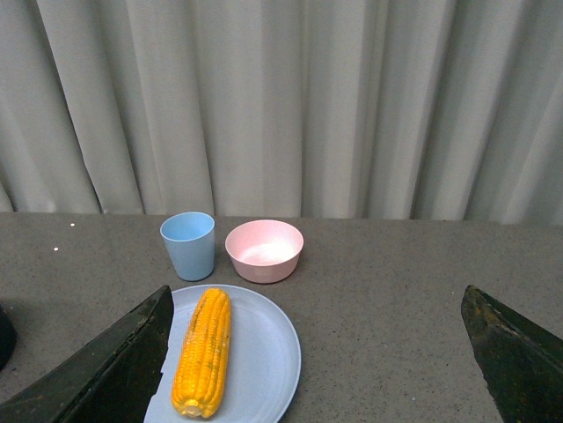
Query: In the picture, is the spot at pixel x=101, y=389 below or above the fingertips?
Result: below
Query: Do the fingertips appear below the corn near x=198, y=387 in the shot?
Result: no
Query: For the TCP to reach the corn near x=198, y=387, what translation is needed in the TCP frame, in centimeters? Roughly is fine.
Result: left 9 centimetres, then down 23 centimetres, then forward 12 centimetres
